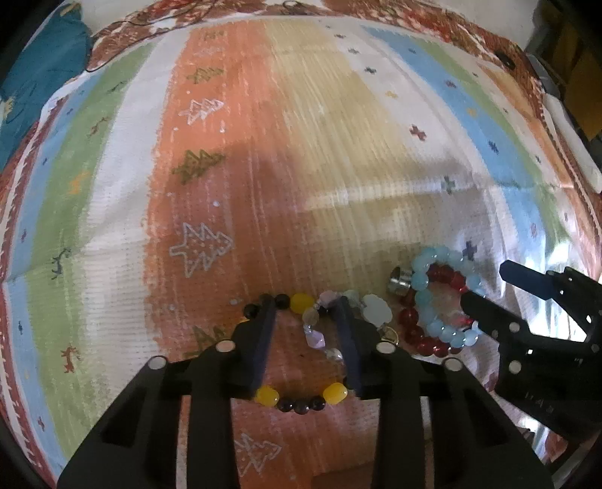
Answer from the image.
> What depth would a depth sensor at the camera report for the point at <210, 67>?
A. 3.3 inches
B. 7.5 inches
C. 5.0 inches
B
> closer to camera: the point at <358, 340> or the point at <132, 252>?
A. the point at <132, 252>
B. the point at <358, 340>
B
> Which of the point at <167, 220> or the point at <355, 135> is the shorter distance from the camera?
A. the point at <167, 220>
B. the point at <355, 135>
A
